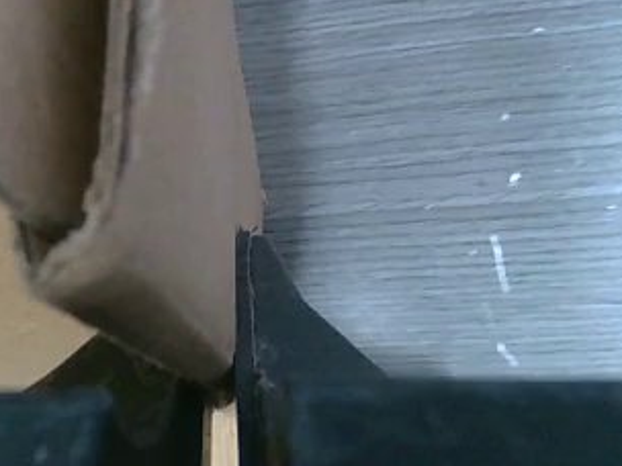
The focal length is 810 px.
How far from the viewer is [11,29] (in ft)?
0.225

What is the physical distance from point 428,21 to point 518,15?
24mm

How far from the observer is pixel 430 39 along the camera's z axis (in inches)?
8.93

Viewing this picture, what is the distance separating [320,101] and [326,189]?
0.026 meters

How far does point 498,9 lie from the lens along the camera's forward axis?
223mm

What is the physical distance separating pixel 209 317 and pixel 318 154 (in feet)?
0.477

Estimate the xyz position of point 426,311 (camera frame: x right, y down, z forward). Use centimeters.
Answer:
(3.3, 2.2, 24.4)

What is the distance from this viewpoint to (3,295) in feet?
0.741

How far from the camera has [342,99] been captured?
23.4cm

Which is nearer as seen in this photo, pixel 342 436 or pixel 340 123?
pixel 342 436

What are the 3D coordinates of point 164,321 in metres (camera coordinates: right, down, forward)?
(-0.016, 0.010, 0.087)

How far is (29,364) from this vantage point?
22.8cm

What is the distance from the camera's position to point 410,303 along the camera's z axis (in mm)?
244

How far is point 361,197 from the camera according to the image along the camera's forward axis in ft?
0.786

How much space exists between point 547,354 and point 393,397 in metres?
0.216

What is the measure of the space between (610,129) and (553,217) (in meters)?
0.028

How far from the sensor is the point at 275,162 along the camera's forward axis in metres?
0.241

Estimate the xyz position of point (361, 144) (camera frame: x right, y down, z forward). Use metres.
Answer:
(0.014, -0.026, 0.236)

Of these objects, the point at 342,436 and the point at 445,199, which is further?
the point at 445,199

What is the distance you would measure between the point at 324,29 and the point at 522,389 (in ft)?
0.672
